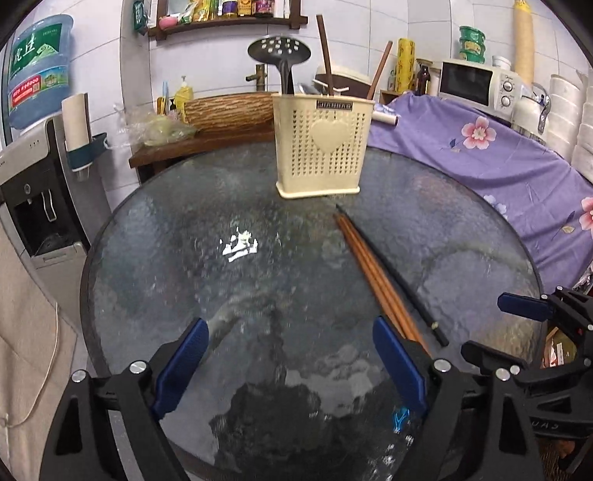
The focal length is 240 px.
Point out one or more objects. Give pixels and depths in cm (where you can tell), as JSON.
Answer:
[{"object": "water dispenser", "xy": [41, 179]}, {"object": "microwave", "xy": [478, 83]}, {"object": "cream perforated utensil holder", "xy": [321, 146], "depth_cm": 32.3}, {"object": "purple floral cloth", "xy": [486, 159]}, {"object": "round glass table", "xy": [177, 263]}, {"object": "black slotted spoon", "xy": [279, 51], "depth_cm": 20.3}]

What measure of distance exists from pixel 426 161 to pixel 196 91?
110.1 cm

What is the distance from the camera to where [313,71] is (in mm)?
1057

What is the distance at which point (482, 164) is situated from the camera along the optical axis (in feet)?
2.093

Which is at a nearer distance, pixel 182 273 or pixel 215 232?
pixel 182 273

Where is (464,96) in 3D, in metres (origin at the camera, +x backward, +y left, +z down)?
(-0.754, -0.804, -0.705)

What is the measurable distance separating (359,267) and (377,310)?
57 millimetres

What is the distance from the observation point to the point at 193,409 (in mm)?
123

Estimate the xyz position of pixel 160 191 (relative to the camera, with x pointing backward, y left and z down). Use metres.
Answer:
(-0.397, 0.260, -0.097)

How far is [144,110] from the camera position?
30.69 inches

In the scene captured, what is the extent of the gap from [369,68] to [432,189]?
1153 mm

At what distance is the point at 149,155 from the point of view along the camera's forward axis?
0.669 m

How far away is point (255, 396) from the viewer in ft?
0.450

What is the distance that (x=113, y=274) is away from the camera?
0.222 meters

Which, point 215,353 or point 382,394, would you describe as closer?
point 382,394

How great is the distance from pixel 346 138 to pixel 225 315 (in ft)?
0.941

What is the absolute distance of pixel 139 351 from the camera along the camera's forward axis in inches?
6.02

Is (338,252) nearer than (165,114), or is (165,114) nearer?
(338,252)
